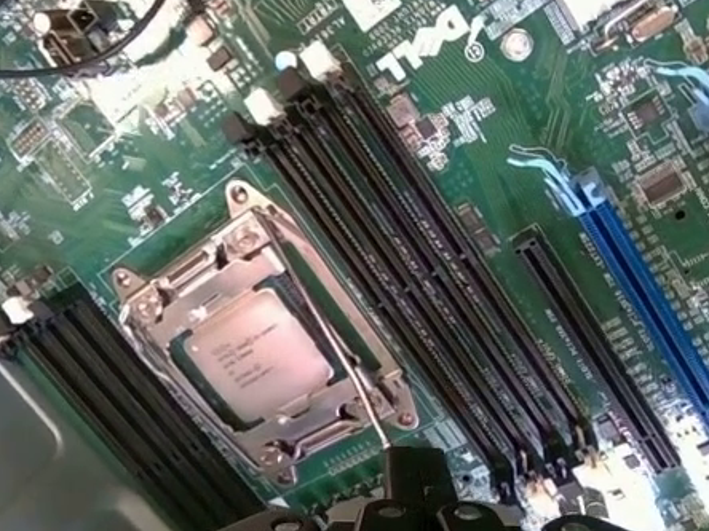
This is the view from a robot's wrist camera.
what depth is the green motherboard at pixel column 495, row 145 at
Roughly 0.184 meters.
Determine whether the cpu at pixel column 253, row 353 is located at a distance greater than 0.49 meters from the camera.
No.
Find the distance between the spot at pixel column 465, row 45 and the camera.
Roughly 0.177 meters.
